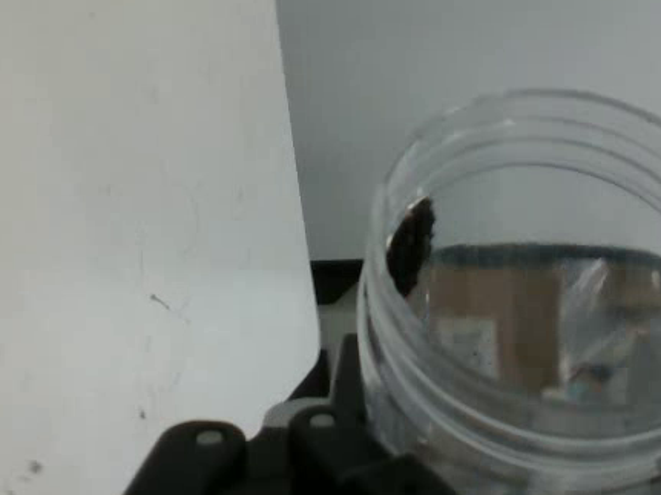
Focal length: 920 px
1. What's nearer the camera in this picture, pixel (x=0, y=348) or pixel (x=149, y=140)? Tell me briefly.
The nearer one is pixel (x=0, y=348).
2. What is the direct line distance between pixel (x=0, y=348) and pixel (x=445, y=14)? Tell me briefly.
They're about 28.5 inches apart.
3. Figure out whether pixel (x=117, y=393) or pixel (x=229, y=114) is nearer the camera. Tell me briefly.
Pixel (x=117, y=393) is nearer.
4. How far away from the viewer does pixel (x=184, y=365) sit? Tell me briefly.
I'd say 23.1 inches.
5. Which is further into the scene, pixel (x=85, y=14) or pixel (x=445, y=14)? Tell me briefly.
Pixel (x=445, y=14) is the more distant one.
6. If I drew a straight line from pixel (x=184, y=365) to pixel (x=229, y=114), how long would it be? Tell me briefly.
Just about 7.2 inches.
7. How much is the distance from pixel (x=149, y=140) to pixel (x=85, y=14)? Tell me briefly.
About 3.3 inches, straight-line.
